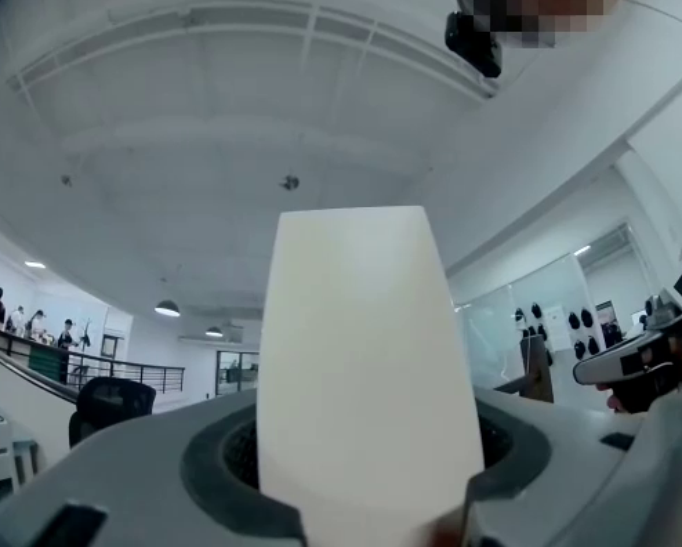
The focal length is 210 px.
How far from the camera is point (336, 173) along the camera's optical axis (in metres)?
2.820

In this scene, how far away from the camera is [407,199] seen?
3109 mm

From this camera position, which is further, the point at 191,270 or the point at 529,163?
the point at 191,270

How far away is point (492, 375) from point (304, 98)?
5360 mm

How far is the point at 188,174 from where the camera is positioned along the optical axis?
262.9 cm

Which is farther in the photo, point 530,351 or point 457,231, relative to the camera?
point 457,231

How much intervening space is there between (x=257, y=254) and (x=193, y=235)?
1.377 metres

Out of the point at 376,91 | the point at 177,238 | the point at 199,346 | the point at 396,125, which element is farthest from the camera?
the point at 199,346

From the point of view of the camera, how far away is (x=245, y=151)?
2.425m

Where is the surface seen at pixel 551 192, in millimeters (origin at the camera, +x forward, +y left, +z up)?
(997, -1467, 605)

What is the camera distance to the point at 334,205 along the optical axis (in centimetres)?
337.6

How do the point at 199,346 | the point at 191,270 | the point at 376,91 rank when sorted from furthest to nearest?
the point at 199,346 > the point at 191,270 > the point at 376,91

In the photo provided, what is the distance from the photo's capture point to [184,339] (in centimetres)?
602.9

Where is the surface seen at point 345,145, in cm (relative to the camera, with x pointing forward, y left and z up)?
(242.2, -3.0, 161.5)

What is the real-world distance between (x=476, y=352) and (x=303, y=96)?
5279mm

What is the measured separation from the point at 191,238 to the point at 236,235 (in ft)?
3.327

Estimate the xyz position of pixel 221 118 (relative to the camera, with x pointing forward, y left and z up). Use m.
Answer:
(1.987, 1.425, 1.794)

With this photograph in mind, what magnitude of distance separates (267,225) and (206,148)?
1.686 metres

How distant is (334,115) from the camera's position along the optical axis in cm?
207.3

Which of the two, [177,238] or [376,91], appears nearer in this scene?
[376,91]

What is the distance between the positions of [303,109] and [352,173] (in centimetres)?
108.0

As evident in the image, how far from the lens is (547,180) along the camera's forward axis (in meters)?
1.023

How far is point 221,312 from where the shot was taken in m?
6.638
